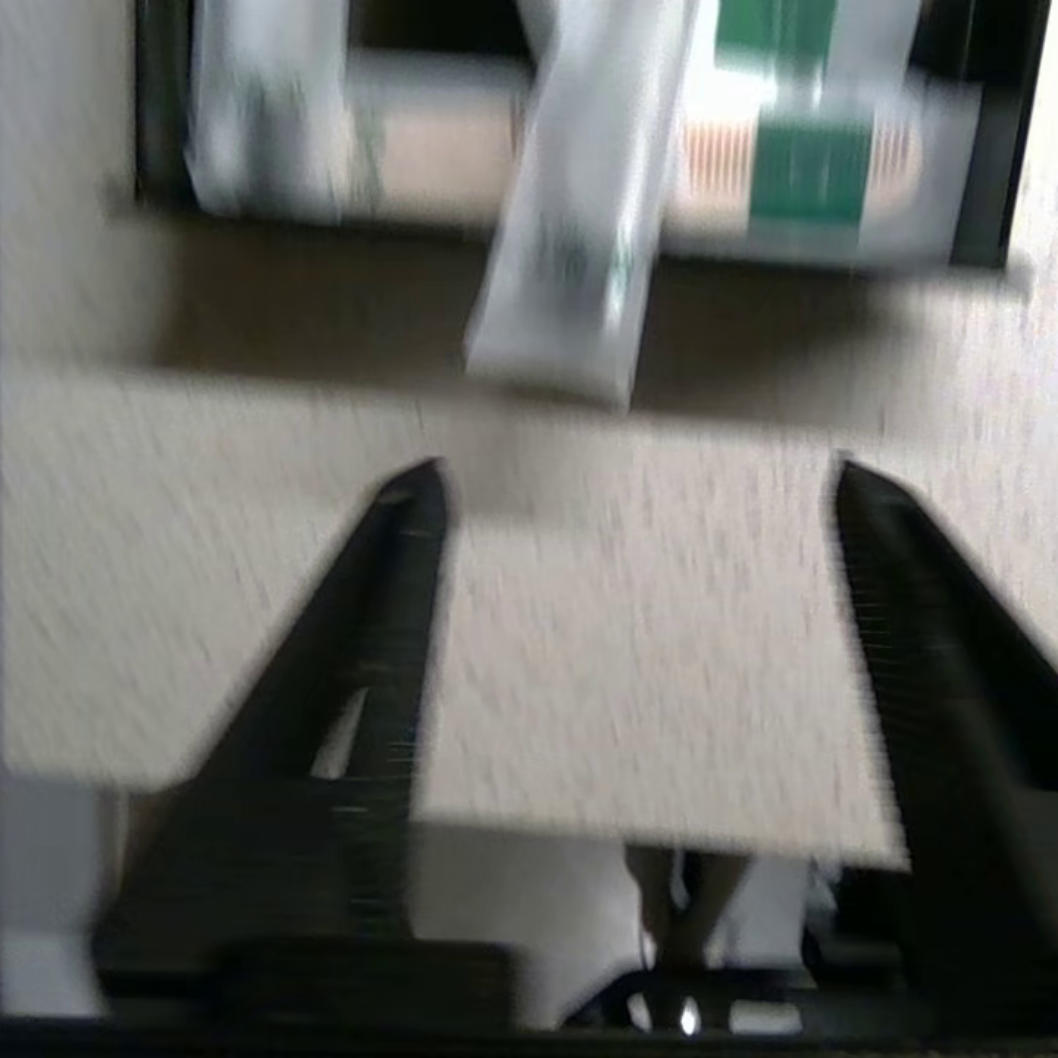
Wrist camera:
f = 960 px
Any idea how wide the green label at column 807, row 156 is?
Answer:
2.9 cm wide.
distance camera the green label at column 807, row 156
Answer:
Approximately 23.6 cm.
